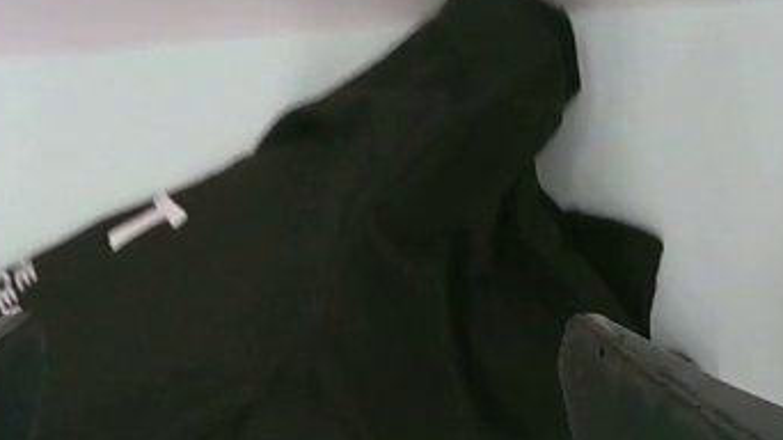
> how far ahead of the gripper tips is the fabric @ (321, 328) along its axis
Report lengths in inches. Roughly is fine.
6 in more.
